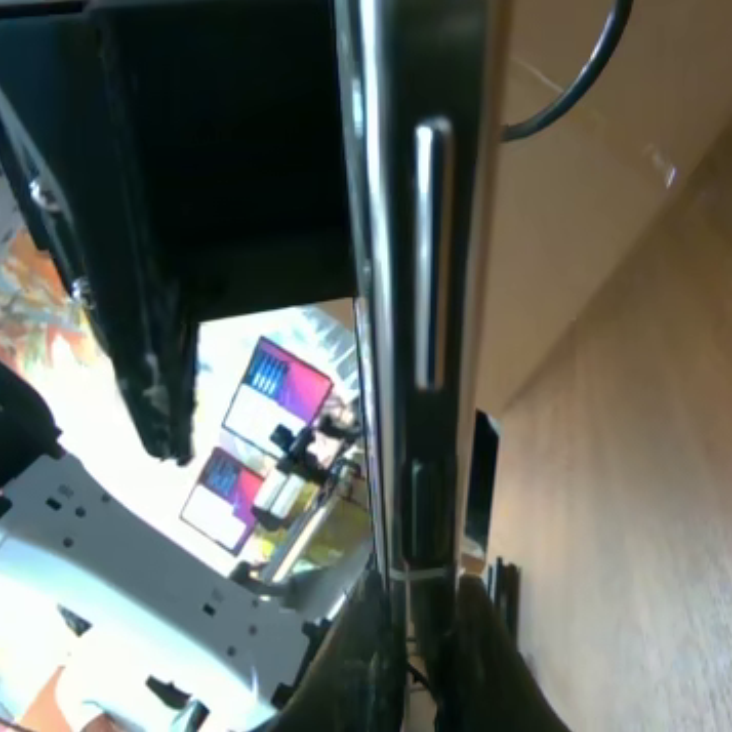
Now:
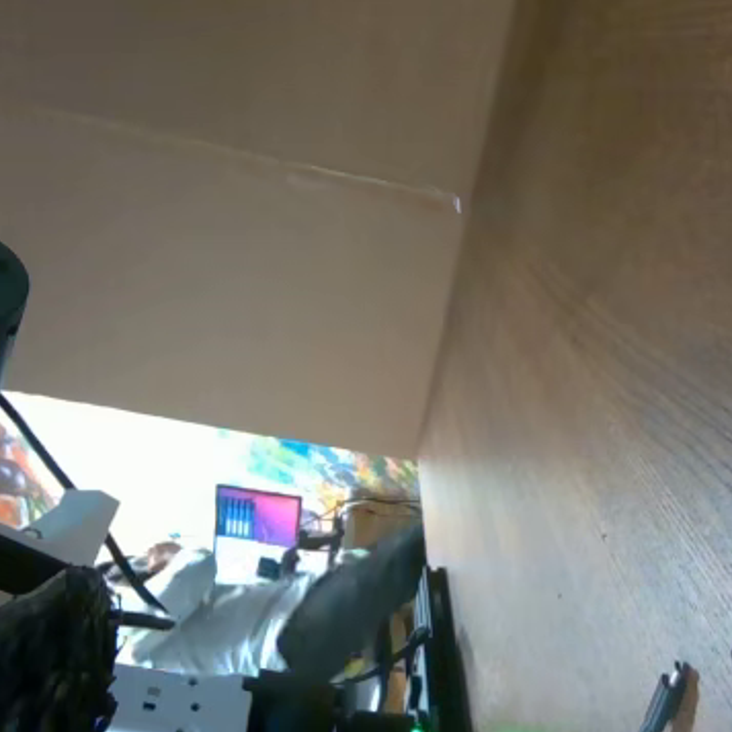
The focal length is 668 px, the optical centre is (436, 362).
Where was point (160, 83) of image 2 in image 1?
out of view
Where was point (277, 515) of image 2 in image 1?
[306, 388]
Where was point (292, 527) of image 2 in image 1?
[315, 404]
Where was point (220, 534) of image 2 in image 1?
[246, 383]
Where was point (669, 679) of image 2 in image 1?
out of view
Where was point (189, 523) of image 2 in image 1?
[221, 361]
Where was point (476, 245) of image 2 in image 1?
[683, 229]
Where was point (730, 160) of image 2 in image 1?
out of view
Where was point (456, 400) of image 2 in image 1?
[592, 391]
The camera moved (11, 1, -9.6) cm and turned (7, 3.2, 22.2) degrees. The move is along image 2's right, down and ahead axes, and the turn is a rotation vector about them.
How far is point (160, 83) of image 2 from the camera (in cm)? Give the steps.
In image 1: out of view, so can't triangulate
Estimated depth ≈ 77.6 cm
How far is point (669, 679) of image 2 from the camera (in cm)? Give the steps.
In image 1: out of view, so can't triangulate
Estimated depth ≈ 24.5 cm
